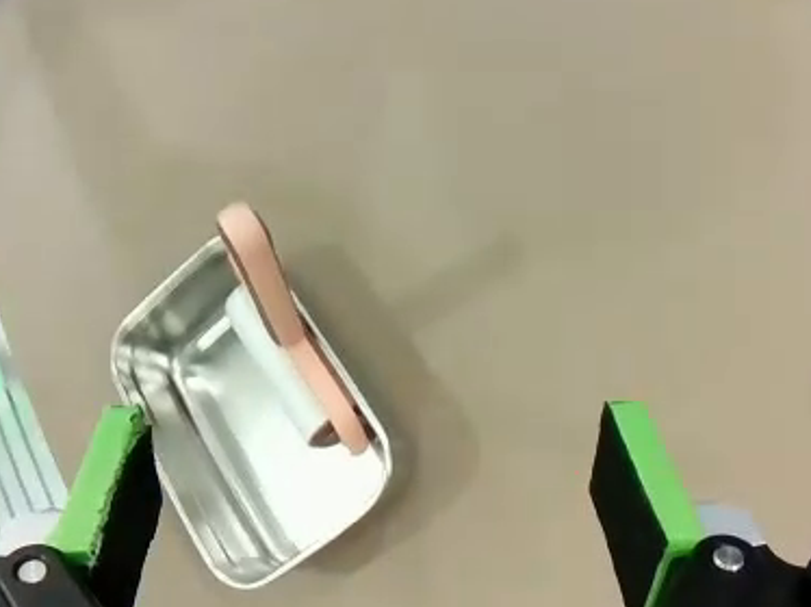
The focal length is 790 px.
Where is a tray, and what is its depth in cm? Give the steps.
Pixel: (261, 497)
Endpoints: (161, 285), (325, 542)
Span in pixels = sqrt((325 - 161)^2 + (542 - 285)^2) = 305 px
Physical span: about 18.1 cm
Depth = focal length * physical span / span in pixels = 790 * 18.1 / 305 = 46.9 cm
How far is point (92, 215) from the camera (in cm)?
58.6
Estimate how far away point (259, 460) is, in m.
0.461
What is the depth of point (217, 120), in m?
0.564
